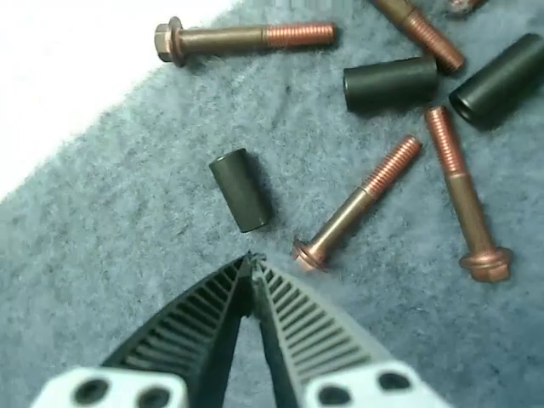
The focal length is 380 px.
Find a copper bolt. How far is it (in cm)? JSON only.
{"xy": [310, 254], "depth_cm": 16.4}
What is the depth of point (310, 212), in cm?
17.5
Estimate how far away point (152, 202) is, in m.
0.188
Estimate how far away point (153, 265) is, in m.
0.194
